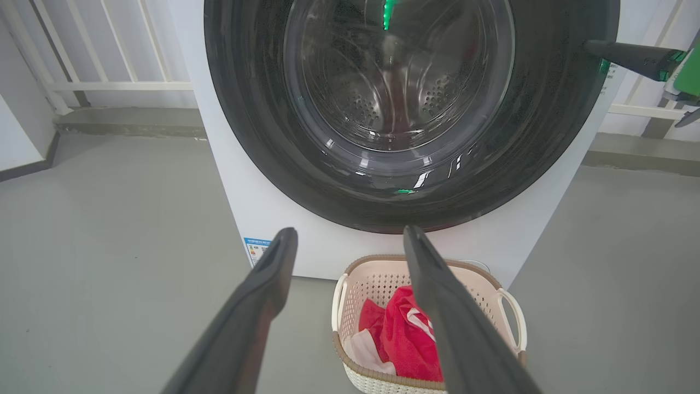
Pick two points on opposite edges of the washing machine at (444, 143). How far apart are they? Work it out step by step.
Physical size ≈ 60.7 cm
Opposite edges: (210, 143), (589, 143)
Apparent size = 589 − 210 = 379 px
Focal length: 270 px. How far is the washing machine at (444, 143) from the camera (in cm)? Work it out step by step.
Depth = focal length × physical size / apparent size = 270 × 60.7 / 379 = 43.2 cm
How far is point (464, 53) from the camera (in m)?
0.360
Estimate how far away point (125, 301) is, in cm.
63.7
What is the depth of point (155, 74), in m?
1.404
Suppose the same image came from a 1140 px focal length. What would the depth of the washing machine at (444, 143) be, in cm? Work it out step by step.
Depth = focal length × physical size / apparent size = 1140 × 60.7 / 379 = 182.6 cm
